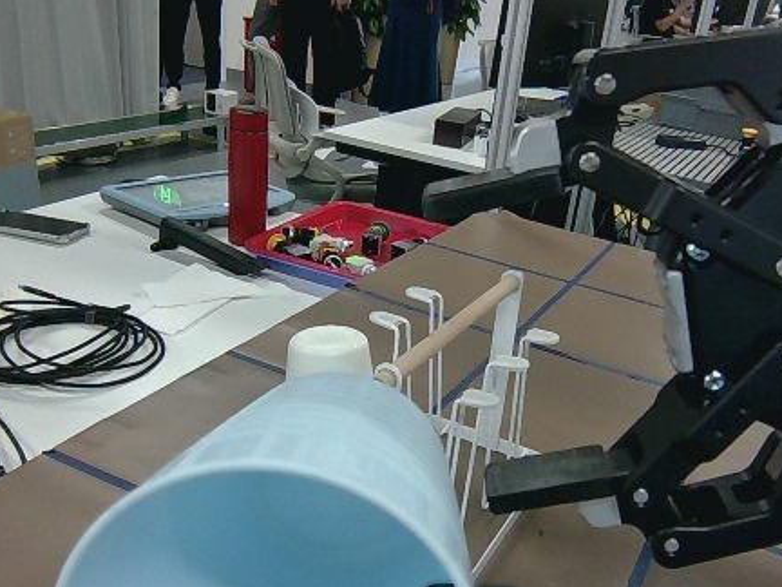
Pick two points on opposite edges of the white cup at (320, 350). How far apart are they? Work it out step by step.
Physical span ~ 5.7 cm
Endpoints: (288, 353), (368, 348)
Span in the image = sqrt((368 - 288)**2 + (353 - 348)**2) = 80 px
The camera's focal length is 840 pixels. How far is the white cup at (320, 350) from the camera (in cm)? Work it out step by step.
Distance from the camera = focal length * physical span / span in the image = 840 * 5.7 / 80 = 59.9 cm
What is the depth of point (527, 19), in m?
1.329
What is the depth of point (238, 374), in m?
0.872
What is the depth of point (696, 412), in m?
0.242
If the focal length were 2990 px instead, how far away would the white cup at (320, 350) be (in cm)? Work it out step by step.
Distance from the camera = focal length * physical span / span in the image = 2990 * 5.7 / 80 = 213.0 cm
